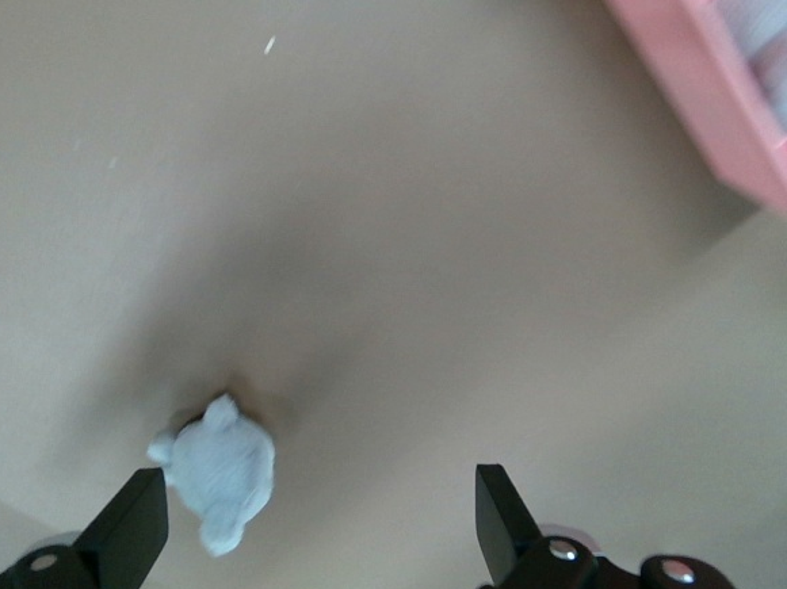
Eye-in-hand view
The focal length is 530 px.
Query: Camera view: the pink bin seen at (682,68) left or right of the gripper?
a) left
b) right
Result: b
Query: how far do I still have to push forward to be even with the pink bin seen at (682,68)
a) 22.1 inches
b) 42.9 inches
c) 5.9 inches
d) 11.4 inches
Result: c
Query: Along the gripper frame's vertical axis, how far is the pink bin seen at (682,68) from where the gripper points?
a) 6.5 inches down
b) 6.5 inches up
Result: b
